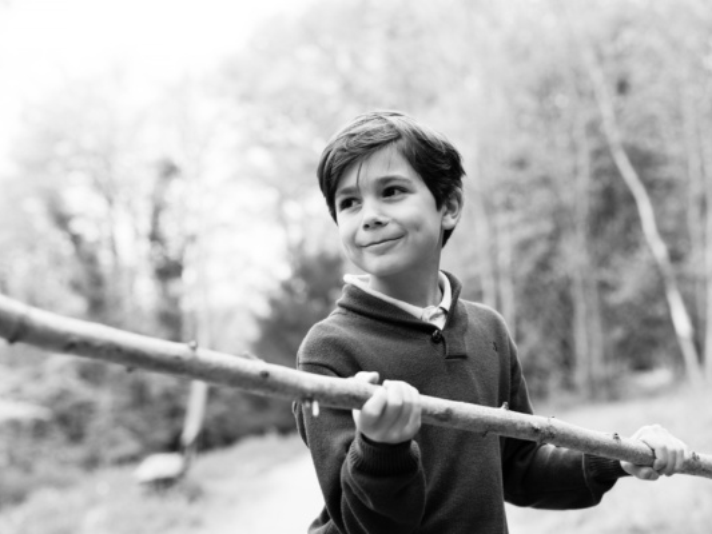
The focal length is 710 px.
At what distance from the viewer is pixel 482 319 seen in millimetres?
2137

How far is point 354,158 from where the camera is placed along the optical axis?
1.85 m

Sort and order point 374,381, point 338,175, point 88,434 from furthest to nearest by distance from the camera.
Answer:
point 88,434, point 338,175, point 374,381

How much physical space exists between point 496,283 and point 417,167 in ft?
57.8

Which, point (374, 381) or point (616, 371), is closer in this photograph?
point (374, 381)

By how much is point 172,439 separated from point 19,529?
1066cm

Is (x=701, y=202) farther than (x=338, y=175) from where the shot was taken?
Yes

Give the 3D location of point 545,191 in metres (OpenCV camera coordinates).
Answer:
(5.26, -2.09, 19.45)

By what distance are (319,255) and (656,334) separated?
10940mm

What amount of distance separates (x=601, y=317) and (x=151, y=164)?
45.0 ft

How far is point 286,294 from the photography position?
64.5 ft

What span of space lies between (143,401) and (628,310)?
557 inches

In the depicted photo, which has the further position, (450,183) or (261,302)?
(261,302)

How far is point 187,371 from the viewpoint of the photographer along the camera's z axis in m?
1.04

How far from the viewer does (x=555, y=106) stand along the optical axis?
1864cm

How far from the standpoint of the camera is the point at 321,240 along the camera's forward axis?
79.2 ft

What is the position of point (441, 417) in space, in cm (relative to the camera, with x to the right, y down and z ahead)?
(16, 29, 134)

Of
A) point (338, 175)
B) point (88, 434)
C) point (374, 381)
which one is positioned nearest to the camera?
point (374, 381)

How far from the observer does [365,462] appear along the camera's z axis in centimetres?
146

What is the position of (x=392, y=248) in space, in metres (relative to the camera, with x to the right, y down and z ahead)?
(0.09, -0.05, 1.85)

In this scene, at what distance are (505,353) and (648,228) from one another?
1749cm

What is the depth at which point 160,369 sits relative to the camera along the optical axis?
1.01 meters

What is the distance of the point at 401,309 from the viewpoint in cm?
190
